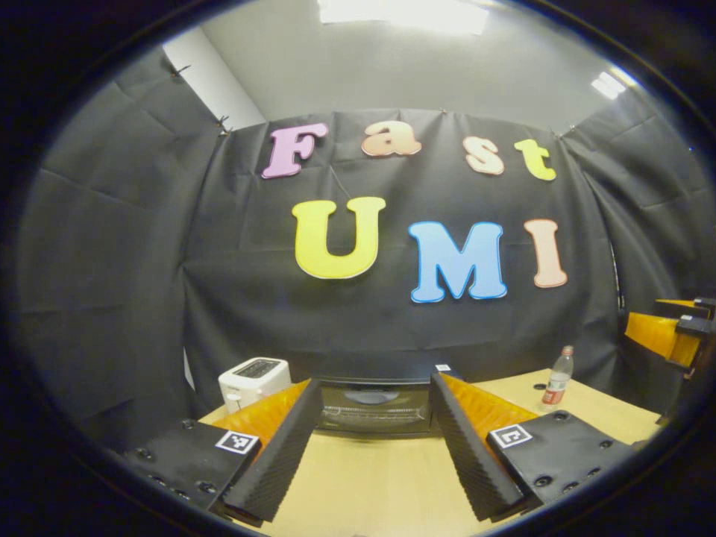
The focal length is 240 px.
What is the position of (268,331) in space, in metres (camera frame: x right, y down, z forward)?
(-0.352, 0.276, 0.852)

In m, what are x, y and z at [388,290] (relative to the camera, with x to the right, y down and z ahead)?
(0.110, 0.089, 0.838)

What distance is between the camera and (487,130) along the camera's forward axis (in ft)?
2.994

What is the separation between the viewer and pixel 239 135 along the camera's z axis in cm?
104.3

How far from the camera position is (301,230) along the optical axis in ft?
2.926

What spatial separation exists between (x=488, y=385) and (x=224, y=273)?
1.156 m

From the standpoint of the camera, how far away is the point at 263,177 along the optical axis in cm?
97.2

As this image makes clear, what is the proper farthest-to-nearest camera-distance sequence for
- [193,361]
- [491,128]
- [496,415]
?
1. [491,128]
2. [193,361]
3. [496,415]

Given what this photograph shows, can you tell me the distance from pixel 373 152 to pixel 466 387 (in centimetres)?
108.1

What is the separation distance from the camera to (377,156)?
3.079 feet

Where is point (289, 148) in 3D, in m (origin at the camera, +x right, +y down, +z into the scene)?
(-0.343, -0.678, 1.010)

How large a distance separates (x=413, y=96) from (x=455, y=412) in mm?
2753

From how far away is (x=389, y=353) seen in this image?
682 millimetres

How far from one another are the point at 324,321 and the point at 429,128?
111.3 cm

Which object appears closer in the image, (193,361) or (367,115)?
(193,361)

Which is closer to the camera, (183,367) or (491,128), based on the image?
(183,367)

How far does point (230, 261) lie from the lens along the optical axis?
893 millimetres

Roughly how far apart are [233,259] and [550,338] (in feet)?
4.587

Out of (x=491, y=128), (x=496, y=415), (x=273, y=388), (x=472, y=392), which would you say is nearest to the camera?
(x=496, y=415)

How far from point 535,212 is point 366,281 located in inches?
32.62

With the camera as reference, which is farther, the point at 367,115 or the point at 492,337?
the point at 367,115

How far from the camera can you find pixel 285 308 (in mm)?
858

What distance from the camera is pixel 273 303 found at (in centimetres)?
86.3
